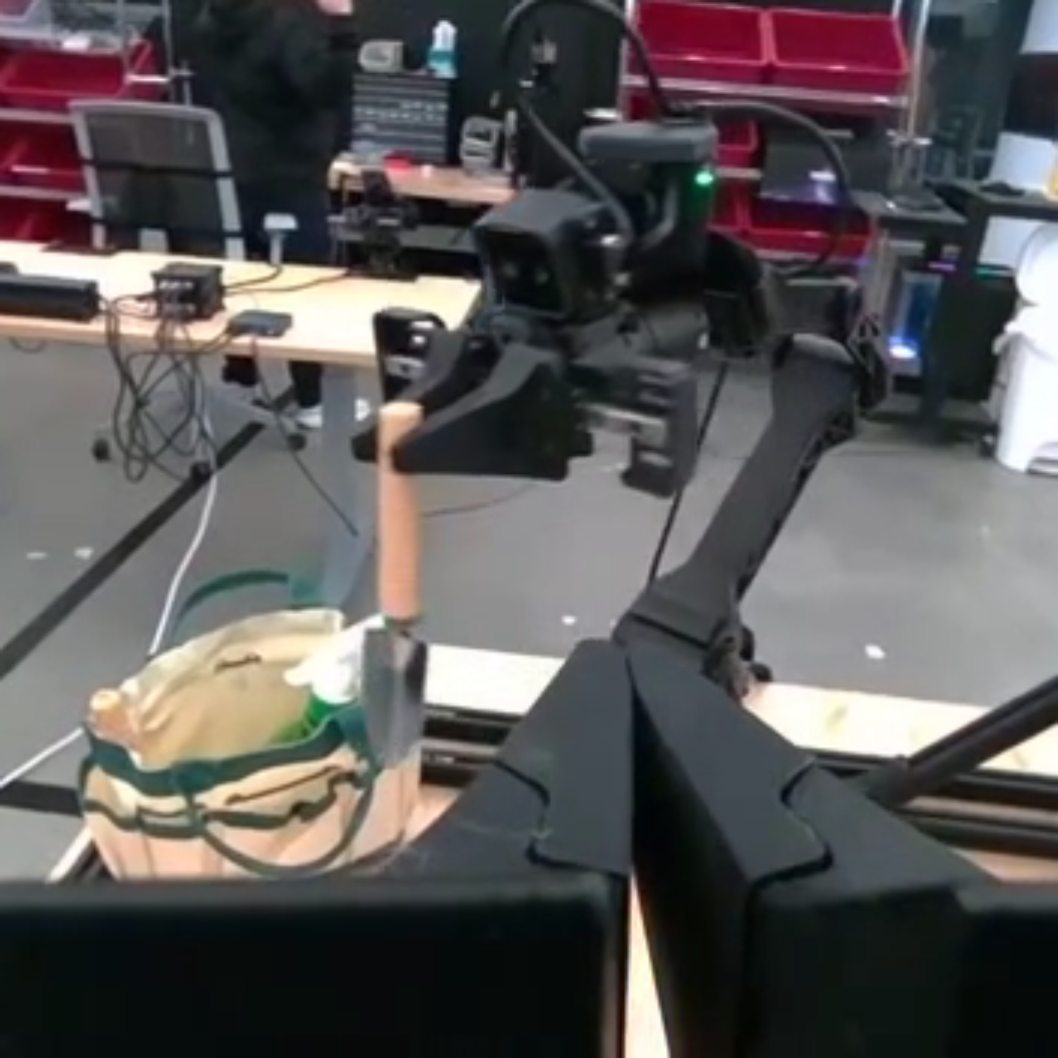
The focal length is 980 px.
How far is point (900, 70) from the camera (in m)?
4.131
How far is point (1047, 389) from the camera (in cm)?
356.4
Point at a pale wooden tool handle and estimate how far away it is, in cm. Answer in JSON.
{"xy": [398, 557], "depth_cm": 41.8}
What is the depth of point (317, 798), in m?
0.575
